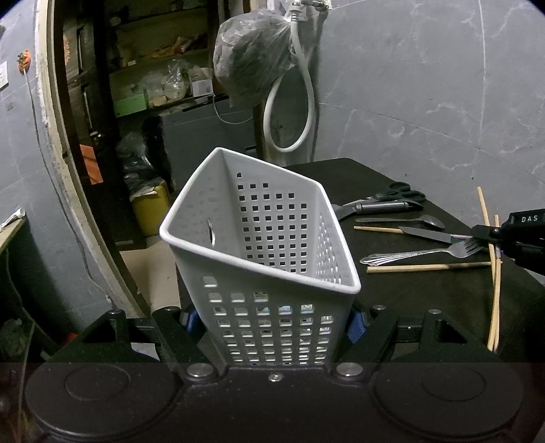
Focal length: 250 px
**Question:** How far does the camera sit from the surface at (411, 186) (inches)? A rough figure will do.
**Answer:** Maybe 19 inches.

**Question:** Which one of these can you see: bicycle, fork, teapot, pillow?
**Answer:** Fork

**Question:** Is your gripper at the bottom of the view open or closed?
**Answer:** It is open, with its fingers spread apart.

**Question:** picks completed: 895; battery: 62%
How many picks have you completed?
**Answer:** You asked about my completed picks, and the count is 895.

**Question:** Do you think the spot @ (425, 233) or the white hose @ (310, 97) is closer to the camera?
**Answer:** The nearer one is the spot @ (425, 233).

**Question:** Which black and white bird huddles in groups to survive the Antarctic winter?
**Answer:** The emperor penguin

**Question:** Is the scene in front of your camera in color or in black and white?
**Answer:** In color

